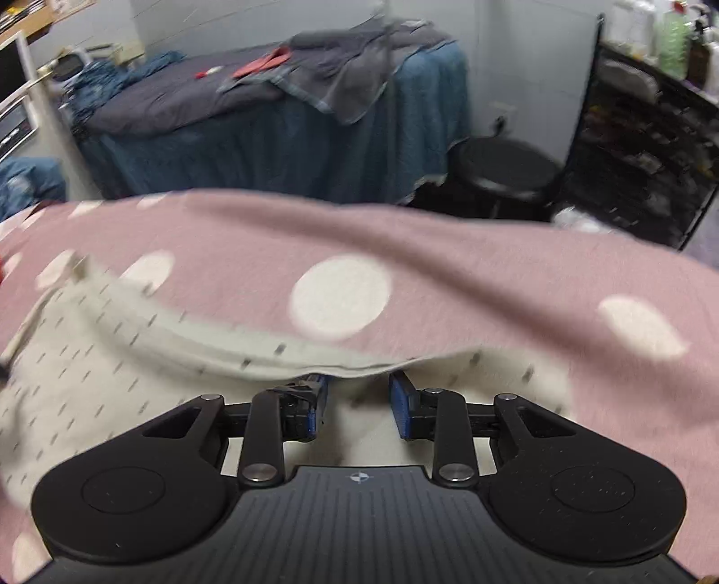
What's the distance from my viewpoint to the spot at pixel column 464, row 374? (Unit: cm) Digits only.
14.0
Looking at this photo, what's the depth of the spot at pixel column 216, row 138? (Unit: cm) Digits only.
75.5
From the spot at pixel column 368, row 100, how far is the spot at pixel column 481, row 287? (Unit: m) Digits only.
0.530
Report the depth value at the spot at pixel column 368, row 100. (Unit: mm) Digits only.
581
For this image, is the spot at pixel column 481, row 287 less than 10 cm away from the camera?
No.
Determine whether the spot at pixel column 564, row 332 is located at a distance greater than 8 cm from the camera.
Yes.
